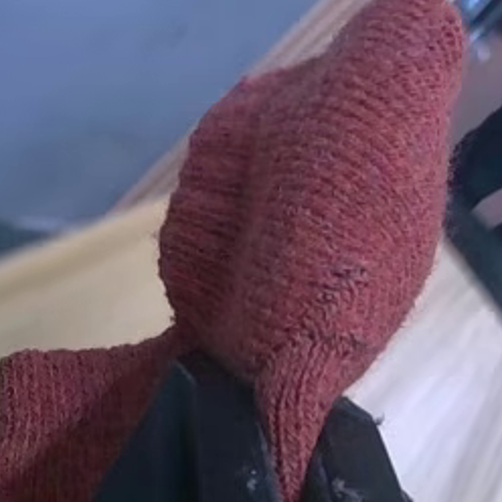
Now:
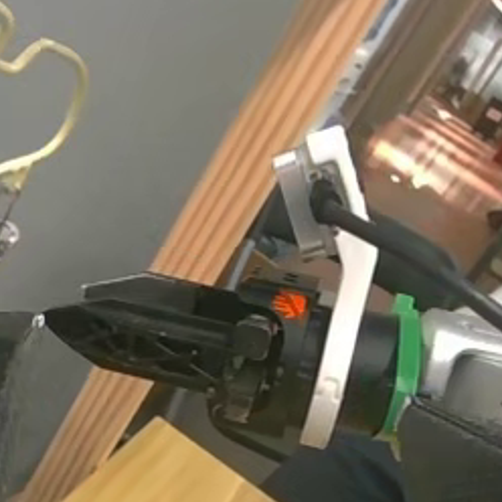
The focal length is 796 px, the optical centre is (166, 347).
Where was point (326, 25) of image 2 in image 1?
out of view
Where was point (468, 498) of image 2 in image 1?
on the gripper
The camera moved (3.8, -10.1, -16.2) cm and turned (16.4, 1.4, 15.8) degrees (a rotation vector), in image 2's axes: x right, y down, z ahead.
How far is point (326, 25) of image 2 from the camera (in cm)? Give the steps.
In image 1: out of view, so can't triangulate
Depth: about 41.8 cm
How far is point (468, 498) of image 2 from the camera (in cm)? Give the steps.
In image 1: it moves with the camera, so can't triangulate
Depth: about 8.5 cm
